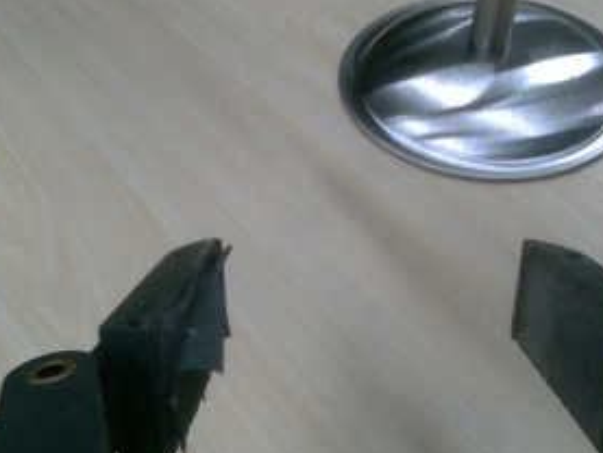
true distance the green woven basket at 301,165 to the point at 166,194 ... Green woven basket not visible.
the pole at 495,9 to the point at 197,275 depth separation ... 128 millimetres.
